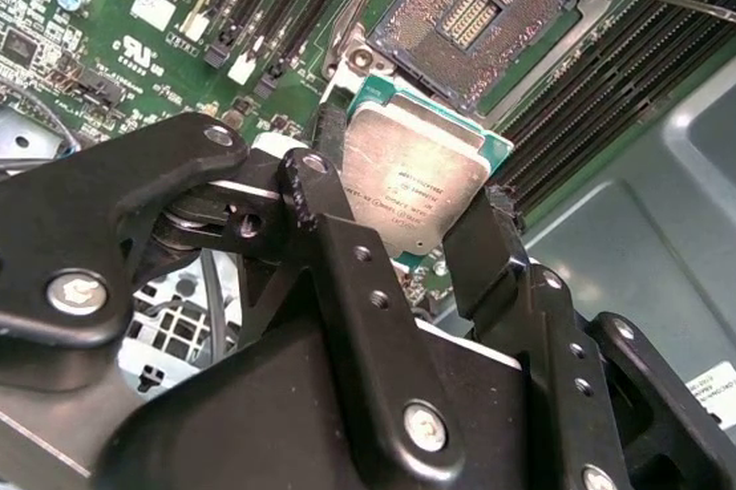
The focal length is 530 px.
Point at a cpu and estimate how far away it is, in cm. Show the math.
Position in the image: (413, 185)
Opposite edges: (344, 139), (466, 207)
Span in the image = √((466 - 344)² + (207 - 139)²) = 140 px
Real span ≈ 4.0 cm
Depth = focal length × real span / span in the image = 530 × 4.0 / 140 = 15.1 cm
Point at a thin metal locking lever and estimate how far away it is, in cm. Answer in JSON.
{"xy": [704, 5], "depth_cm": 15.8}
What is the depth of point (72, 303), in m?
0.061
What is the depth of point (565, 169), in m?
0.227
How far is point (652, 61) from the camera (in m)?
0.200
